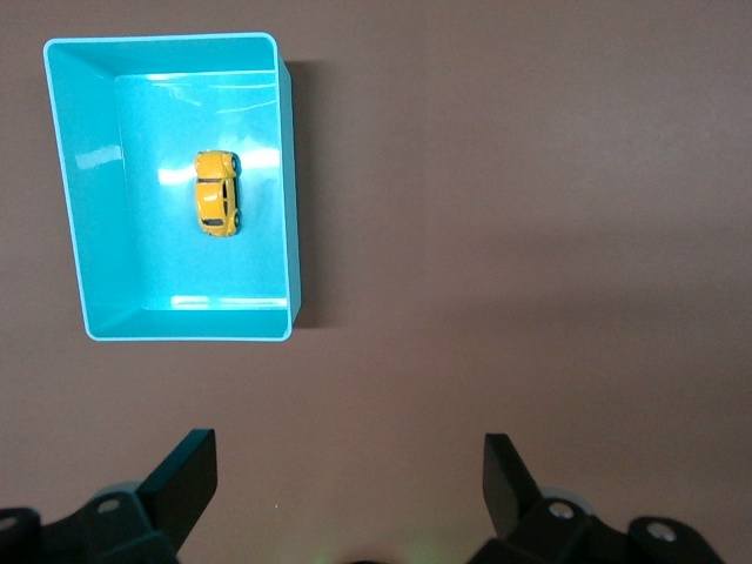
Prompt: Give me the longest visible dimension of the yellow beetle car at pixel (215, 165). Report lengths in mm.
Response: 103 mm

